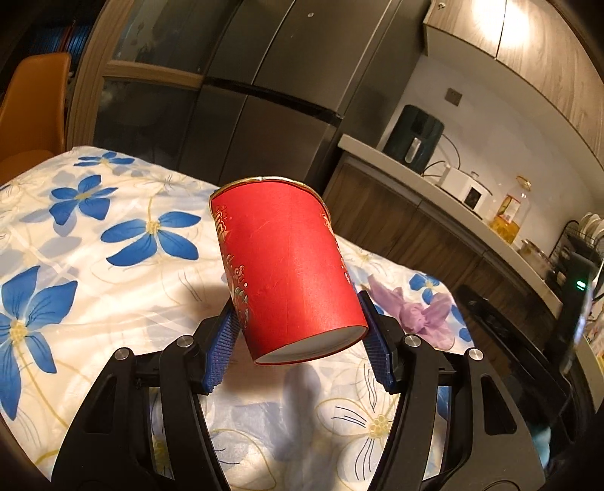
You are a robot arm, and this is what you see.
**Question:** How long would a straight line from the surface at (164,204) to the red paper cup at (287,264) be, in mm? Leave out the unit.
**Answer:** 216

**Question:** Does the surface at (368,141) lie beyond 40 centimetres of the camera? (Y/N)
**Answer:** Y

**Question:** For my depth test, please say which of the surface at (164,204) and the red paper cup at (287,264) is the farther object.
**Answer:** surface at (164,204)

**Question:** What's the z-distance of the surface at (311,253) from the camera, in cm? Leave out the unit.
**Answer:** 9.2

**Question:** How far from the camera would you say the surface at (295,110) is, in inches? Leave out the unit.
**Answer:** 25.8

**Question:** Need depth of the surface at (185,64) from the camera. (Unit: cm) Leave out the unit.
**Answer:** 76.9

